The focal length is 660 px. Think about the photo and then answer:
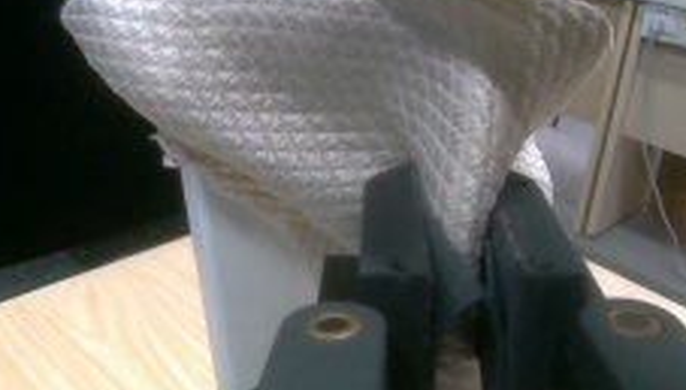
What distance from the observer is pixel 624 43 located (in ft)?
5.217

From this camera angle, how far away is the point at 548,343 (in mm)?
74

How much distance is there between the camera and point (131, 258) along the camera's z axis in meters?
0.542

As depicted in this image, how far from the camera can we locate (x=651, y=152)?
182.5 cm

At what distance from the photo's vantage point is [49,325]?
46.7 cm

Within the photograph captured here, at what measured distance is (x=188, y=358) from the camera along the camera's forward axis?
0.443 m

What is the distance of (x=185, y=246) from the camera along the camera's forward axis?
1.841 feet

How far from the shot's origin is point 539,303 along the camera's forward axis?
7.3 centimetres

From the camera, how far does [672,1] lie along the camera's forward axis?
146.6 cm
